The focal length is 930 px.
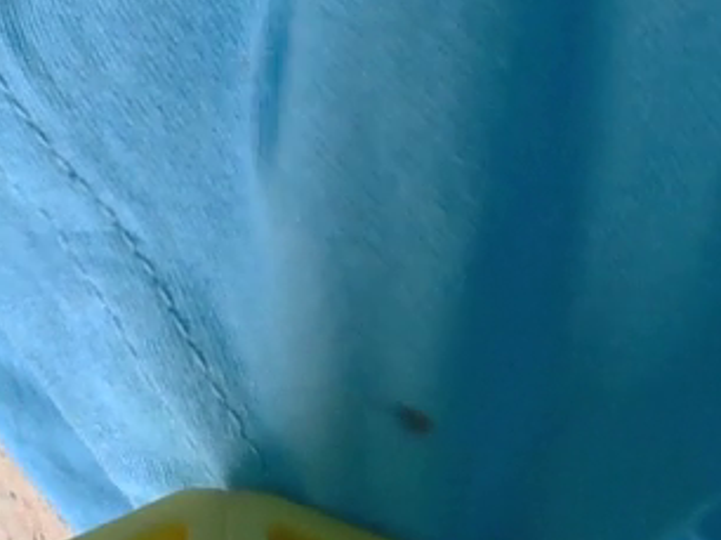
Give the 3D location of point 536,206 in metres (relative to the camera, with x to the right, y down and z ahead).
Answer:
(0.016, -0.006, 0.088)

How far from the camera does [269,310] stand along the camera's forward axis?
0.294 feet

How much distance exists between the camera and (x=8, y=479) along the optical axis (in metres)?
0.17

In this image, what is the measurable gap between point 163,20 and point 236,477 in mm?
47

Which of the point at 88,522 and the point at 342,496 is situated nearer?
the point at 342,496

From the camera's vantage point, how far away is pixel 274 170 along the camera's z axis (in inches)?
3.48

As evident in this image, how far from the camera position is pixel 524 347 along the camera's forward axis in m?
0.09

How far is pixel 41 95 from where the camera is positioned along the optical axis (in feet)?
0.30

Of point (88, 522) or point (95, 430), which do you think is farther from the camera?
point (88, 522)

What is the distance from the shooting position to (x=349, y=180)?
85mm

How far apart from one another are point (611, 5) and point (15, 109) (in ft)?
0.20

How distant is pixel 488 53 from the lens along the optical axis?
0.09 metres

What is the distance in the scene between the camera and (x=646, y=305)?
0.09m

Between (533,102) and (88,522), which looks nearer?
(533,102)

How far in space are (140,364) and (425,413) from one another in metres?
0.03

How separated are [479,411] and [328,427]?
0.045 feet

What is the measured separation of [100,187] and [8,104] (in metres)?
0.01

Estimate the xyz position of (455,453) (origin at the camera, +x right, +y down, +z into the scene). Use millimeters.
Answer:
(8, 17, 88)

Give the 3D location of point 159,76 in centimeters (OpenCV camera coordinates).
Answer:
(-2.1, -2.0, 9.2)

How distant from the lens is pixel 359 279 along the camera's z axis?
0.280 ft

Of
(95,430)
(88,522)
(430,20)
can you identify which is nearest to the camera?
(430,20)

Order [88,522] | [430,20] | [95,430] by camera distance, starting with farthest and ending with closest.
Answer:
1. [88,522]
2. [95,430]
3. [430,20]

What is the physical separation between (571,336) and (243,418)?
0.106ft
